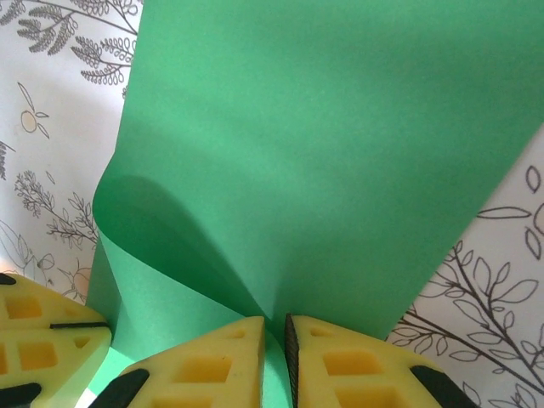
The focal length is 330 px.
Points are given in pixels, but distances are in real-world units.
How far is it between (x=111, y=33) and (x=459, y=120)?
96mm

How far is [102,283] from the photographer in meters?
0.124

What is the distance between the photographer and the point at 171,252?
4.16 inches

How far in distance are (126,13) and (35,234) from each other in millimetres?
98

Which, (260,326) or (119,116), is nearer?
(260,326)

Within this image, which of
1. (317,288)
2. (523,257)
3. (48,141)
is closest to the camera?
(523,257)

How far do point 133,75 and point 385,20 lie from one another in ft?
0.229

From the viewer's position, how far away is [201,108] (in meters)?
0.089

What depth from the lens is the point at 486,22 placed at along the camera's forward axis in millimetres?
60

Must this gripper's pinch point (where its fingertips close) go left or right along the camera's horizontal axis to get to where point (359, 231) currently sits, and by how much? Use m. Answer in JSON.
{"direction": "right", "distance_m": 0.019}

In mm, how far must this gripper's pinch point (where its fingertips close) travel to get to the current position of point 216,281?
23

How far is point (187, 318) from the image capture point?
0.351ft

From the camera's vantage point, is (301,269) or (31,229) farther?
(31,229)

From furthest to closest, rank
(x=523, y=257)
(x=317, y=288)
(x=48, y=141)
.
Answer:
1. (x=48, y=141)
2. (x=317, y=288)
3. (x=523, y=257)

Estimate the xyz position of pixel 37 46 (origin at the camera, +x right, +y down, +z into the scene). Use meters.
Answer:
(-0.079, -0.053, 0.110)

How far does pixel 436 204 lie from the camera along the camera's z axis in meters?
0.071

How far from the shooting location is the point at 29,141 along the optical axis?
0.123 metres

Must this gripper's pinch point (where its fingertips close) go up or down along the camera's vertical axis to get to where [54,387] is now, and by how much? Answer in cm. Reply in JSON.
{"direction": "down", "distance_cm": 1.7}

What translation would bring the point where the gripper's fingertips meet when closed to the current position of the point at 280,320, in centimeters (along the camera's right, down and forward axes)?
(0.1, -0.2, 0.1)

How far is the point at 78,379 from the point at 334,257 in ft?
0.306

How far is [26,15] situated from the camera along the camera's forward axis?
0.109 meters

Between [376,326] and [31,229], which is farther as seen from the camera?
[31,229]

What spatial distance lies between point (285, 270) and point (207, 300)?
0.029m

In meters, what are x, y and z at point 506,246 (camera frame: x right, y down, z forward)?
(0.047, 0.009, 0.067)

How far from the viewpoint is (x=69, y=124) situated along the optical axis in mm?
112

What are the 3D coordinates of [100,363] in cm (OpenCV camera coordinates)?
(-6.5, 6.0, 12.4)

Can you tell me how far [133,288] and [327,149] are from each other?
83 mm
